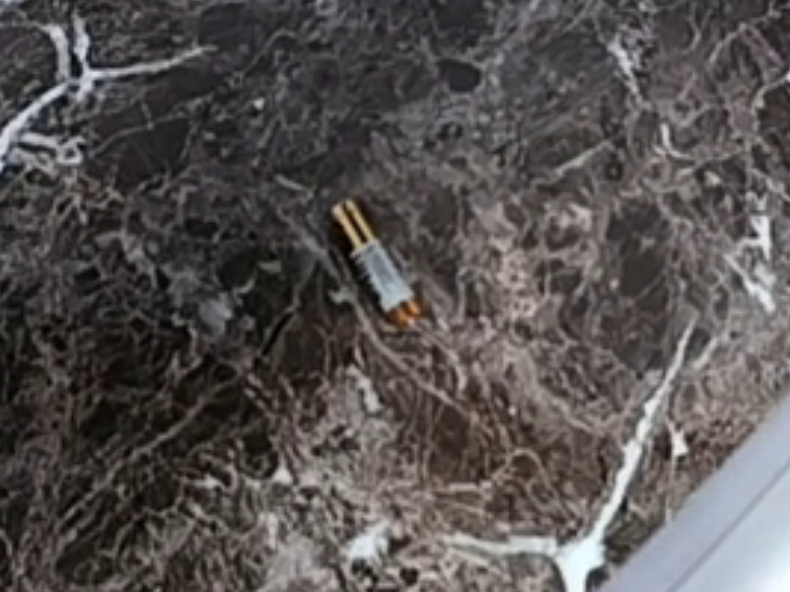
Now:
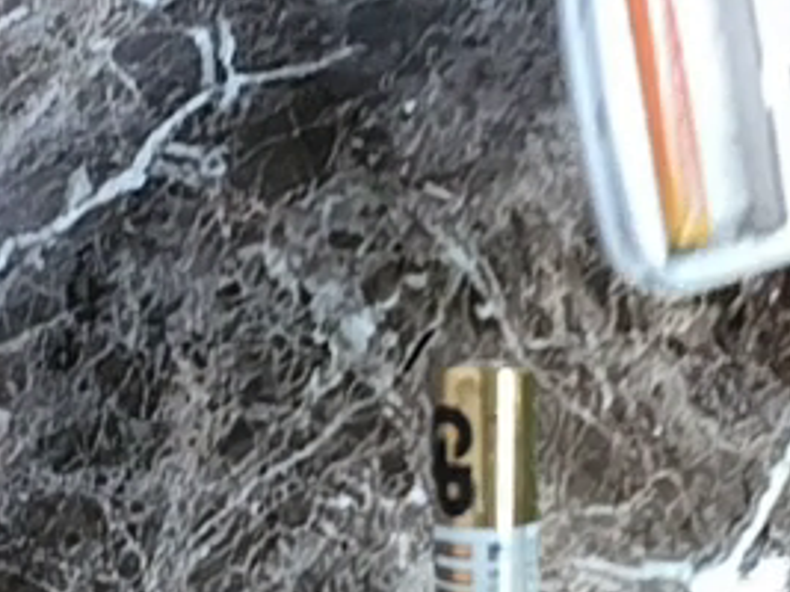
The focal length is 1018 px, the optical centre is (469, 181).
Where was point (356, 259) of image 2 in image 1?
[212, 245]
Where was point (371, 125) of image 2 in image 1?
[222, 120]
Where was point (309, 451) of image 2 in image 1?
[172, 432]
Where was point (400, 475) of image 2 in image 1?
[265, 455]
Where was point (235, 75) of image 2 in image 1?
[89, 70]
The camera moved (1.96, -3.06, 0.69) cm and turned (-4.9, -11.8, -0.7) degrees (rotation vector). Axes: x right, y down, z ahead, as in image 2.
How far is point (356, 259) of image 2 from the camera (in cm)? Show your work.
Match in image 1: (212, 245)
Lens distortion: small
Corrected for the turn = (212, 245) rotated by (4.9, 11.8, 0.7) degrees = (427, 155)
Parallax in y = 155 - 259 = -104 px
Pixels from centre = 155 - 181 = -26 px
Depth = (focal length * move down - pixels from centre * move ahead) / parallax = (1018 * (-3.06) - (-26) * 0.69) / (-104) = (-3115.08 - (-17.94)) / (-104) = -3097.14 / (-104) = 29.8 cm
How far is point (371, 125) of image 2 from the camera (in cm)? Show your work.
Match in image 1: (222, 120)
Lens distortion: small
Corrected for the turn = (222, 120) rotated by (4.9, 11.8, 0.7) degrees = (437, 33)
Parallax in y = 33 - 125 = -92 px
Pixels from centre = 33 - 181 = -148 px
Depth = (focal length * move down - pixels from centre * move ahead) / parallax = (1018 * (-3.06) - (-148) * 0.69) / (-92) = (-3115.08 - (-102.12)) / (-92) = -3012.96 / (-92) = 32.7 cm
